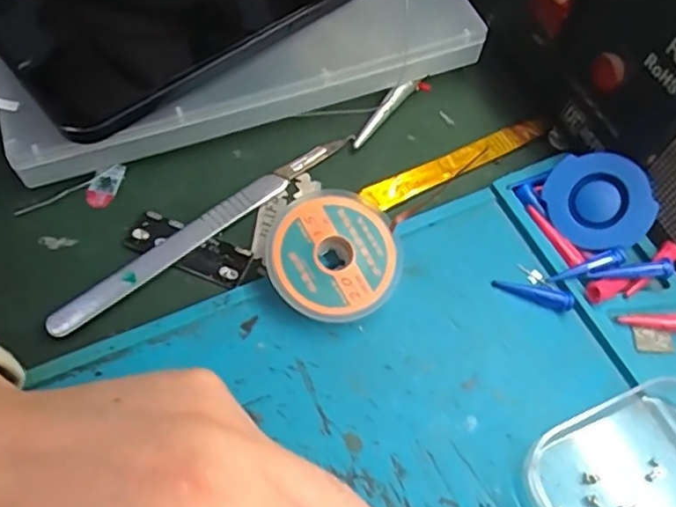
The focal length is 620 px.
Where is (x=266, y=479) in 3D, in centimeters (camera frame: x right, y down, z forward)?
(-1.6, 5.0, 13.8)

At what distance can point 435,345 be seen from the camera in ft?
0.699

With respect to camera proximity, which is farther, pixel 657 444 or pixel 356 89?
pixel 356 89

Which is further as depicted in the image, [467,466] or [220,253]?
[220,253]

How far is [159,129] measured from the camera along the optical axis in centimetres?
22.6

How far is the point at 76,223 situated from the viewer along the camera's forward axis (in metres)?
0.227

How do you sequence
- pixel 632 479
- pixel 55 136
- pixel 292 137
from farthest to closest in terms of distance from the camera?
pixel 292 137 → pixel 55 136 → pixel 632 479

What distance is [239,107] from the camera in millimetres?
233

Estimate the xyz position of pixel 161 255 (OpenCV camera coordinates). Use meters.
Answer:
(-0.062, 0.001, 0.219)

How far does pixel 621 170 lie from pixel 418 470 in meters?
0.127

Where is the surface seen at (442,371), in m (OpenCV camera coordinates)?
(0.035, 0.040, 0.209)

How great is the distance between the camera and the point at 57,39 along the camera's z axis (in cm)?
43.4

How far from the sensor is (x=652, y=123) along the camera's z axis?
211 millimetres

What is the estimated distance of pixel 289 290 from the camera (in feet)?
0.678

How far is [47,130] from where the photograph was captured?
0.704ft

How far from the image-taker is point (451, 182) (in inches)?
9.71

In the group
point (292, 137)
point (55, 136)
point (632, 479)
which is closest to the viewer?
point (632, 479)

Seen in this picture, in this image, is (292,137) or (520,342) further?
(292,137)

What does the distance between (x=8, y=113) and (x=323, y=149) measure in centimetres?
11.5

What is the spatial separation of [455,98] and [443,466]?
0.507ft

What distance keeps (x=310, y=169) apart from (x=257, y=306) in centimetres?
6.2

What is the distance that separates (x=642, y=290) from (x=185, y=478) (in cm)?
17.2

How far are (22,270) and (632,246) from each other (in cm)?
21.6
